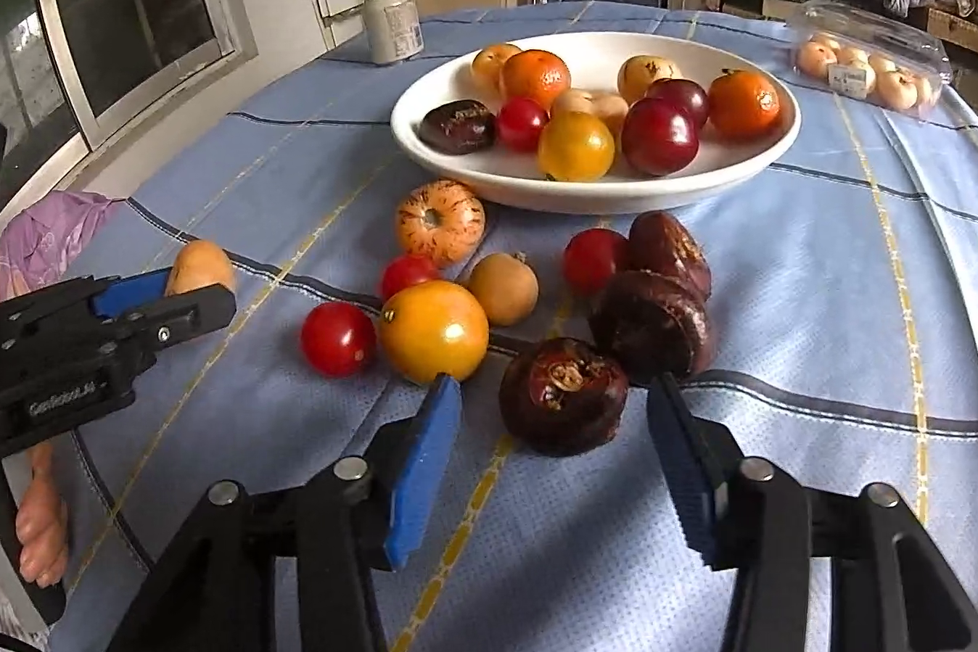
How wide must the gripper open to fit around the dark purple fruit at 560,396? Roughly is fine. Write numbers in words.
four centimetres
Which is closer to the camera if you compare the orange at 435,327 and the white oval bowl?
the orange
